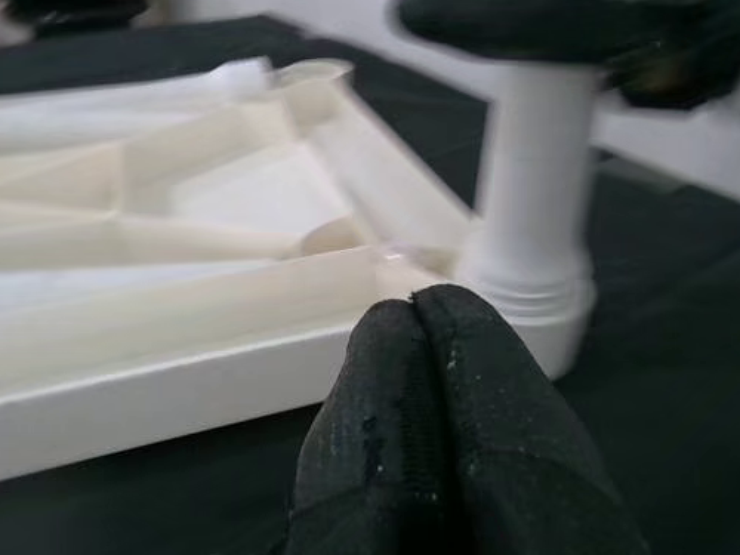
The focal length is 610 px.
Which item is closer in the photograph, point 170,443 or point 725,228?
point 170,443

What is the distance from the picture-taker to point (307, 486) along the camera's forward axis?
0.217 feet

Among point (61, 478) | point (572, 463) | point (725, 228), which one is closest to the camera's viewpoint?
point (572, 463)

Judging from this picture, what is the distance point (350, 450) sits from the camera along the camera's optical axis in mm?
63

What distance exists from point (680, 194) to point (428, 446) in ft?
1.421

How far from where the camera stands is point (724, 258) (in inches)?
14.25

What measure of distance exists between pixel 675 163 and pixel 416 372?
16.95 inches

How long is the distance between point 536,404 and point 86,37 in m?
0.969

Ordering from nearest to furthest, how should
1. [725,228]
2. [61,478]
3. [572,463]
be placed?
1. [572,463]
2. [61,478]
3. [725,228]

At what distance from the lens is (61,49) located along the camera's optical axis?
85.7 cm

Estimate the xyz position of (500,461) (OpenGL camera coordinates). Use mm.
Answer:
(13, -18, -61)

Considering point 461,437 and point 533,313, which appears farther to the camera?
point 533,313

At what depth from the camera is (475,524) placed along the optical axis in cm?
6.1

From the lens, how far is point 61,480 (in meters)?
0.215

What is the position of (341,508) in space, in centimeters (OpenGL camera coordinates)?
(-0.3, -2.3, -6.1)

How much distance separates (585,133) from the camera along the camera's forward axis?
202 mm

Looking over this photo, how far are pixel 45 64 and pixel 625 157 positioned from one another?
734 millimetres

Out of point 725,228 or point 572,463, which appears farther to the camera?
point 725,228

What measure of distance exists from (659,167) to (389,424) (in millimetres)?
469

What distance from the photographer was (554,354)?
250 mm

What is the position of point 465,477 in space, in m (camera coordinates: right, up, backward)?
(0.009, -0.020, -0.061)

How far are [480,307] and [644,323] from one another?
0.254m

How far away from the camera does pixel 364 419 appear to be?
6.4cm
